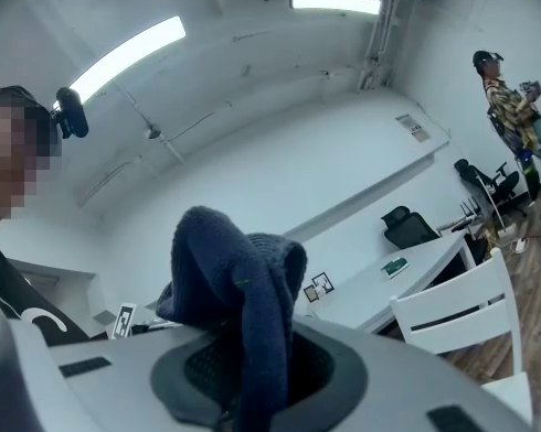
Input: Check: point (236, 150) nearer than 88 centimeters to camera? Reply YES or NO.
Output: NO
